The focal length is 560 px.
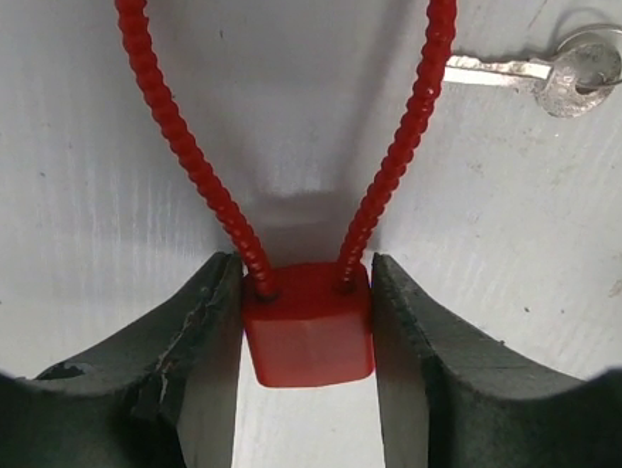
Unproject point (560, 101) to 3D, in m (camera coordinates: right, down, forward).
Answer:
(0.057, -0.030, 0.125)

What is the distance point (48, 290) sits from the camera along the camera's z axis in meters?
0.158

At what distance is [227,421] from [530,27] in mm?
103

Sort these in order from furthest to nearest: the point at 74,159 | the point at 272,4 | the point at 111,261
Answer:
the point at 111,261 > the point at 74,159 > the point at 272,4

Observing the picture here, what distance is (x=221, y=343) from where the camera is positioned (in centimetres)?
10.6

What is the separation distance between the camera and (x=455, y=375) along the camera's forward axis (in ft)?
0.230

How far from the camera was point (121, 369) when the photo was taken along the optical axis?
2.88 inches

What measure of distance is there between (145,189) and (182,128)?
3.0 cm

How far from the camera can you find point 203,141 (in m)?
0.128

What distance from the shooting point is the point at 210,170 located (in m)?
0.120

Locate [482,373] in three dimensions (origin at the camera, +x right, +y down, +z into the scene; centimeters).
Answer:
(2.2, 1.8, 7.2)

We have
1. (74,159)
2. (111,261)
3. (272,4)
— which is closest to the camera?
(272,4)

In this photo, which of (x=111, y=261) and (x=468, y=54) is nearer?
(x=468, y=54)

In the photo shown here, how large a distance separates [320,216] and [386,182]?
0.027 meters

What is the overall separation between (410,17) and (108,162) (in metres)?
0.076

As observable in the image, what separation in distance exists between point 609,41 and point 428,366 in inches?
3.41

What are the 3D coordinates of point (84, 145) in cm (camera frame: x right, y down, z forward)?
(-5.3, -2.1, 12.8)

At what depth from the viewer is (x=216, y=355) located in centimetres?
9.9

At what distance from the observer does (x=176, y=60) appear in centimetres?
11.5

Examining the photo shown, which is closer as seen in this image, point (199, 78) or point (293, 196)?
point (199, 78)

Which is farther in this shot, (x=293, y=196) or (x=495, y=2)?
(x=293, y=196)

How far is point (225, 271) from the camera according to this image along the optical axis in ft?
0.412
